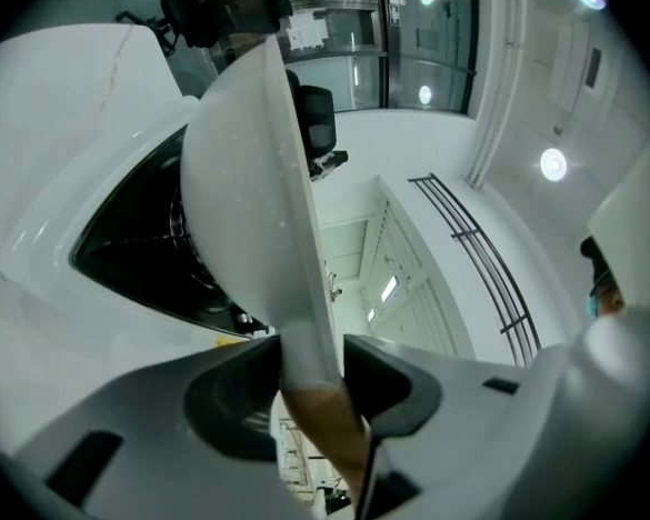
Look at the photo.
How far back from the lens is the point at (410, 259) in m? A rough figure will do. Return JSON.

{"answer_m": 2.9}

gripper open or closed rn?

It's closed around a brown handle.

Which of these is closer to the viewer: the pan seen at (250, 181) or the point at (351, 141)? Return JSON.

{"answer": "pan seen at (250, 181)"}

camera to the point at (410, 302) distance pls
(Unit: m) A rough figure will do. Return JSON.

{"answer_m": 3.1}

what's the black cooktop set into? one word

Counter

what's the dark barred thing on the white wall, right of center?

a metal railing

